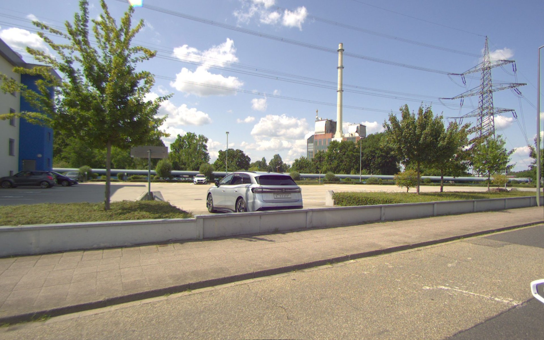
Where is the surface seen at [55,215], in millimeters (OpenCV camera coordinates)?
(-4225, 799, 5387)

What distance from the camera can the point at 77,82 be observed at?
261 inches

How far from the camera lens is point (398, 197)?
34.7ft

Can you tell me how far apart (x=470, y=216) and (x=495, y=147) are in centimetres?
1311

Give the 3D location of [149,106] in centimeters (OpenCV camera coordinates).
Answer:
(-324, -164, 724)

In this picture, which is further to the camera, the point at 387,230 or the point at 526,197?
the point at 526,197

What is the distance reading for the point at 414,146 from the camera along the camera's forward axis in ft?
41.5

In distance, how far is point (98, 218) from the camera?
5.43 meters

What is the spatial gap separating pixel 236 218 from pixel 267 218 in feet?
2.82

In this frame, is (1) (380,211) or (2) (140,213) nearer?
(2) (140,213)

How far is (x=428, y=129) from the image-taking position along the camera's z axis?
1201cm

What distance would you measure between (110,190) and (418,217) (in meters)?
19.6

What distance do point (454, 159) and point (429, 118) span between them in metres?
5.98

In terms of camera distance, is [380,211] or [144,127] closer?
[144,127]

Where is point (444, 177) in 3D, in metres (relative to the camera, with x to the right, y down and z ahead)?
(39.76, 1.22, 64.88)

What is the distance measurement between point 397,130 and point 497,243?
22.4 feet

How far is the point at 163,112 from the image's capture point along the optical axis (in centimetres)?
803

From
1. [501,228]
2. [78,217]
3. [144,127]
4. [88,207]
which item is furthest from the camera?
[501,228]

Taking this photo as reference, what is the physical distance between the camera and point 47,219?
203 inches

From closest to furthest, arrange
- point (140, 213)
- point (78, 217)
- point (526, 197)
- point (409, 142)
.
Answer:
point (78, 217)
point (140, 213)
point (409, 142)
point (526, 197)

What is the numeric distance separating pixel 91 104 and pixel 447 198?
12603 millimetres

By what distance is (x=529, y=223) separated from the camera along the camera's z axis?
9.67 meters

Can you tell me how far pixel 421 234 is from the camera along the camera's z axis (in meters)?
7.17
